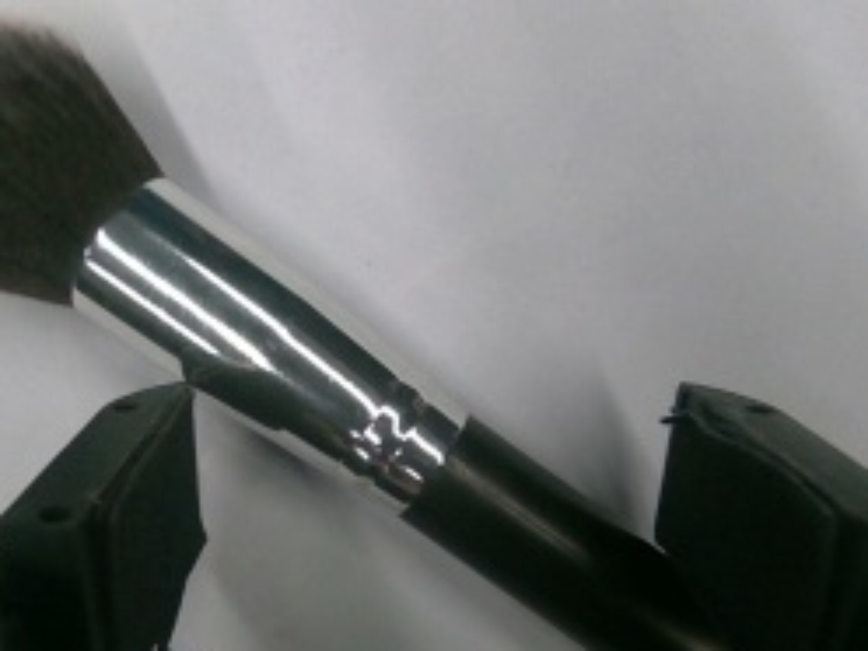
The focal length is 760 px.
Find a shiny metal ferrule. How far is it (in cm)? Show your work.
Pixel: (176, 288)
Endpoints: (99, 230), (442, 459)
Apparent size = √((442 − 99)² + (459 − 230)²) = 412 px
Real size ≈ 5.4 cm
Depth = focal length × real size ÷ apparent size = 760 × 5.4 ÷ 412 = 10.0 cm
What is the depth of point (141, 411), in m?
0.085
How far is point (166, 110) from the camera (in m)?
0.111
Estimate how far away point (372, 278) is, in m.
0.112
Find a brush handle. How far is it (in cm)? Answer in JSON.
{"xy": [498, 509], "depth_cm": 9.8}
